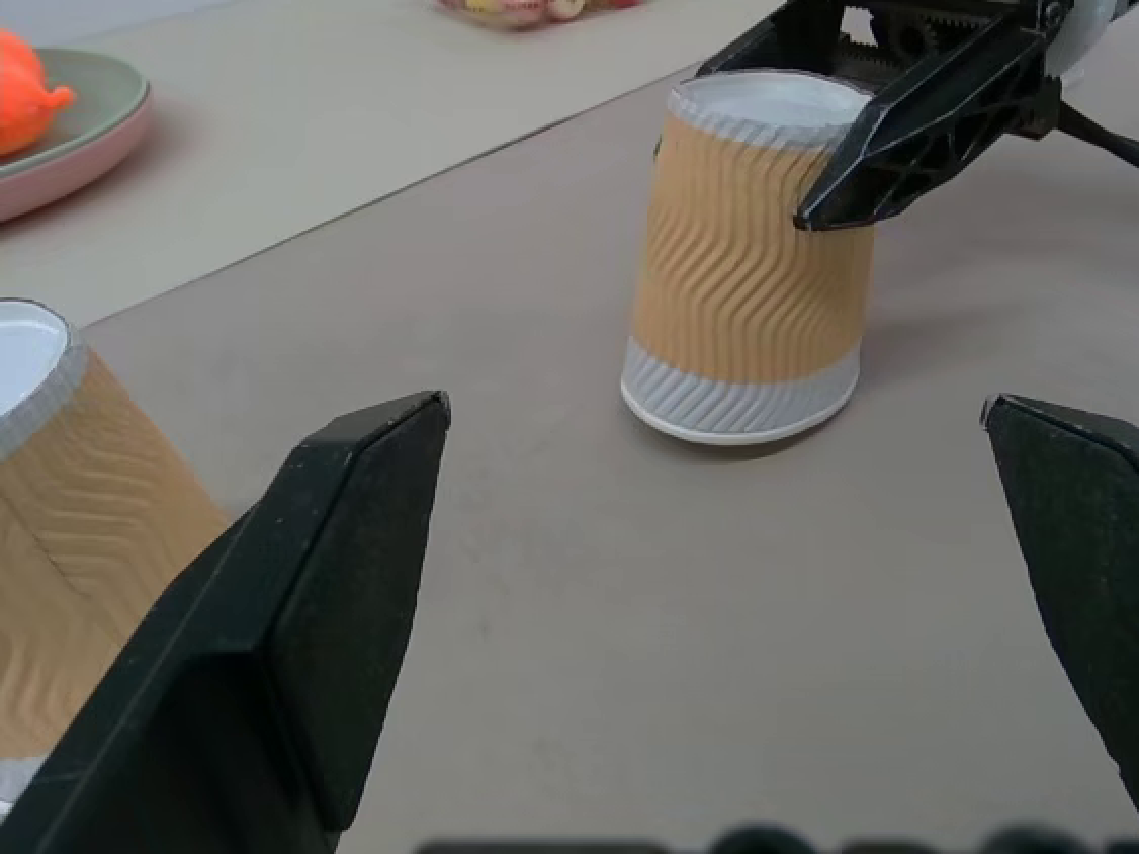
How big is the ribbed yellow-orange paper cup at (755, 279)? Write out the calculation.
Actual size ~ 10.1 cm
Edges: (729, 445), (789, 73)
Apparent size = sqrt((789 - 729)**2 + (445 - 73)**2) = 377 px
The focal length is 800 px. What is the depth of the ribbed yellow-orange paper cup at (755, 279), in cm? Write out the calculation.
Distance from the camera = focal length * actual size / apparent size = 800 * 10.1 / 377 = 21.4 cm
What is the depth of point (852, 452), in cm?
22.6
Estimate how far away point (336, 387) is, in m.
0.264
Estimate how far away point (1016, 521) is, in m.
0.096
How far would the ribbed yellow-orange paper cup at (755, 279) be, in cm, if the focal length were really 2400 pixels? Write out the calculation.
Distance from the camera = focal length * actual size / apparent size = 2400 * 10.1 / 377 = 64.3 cm
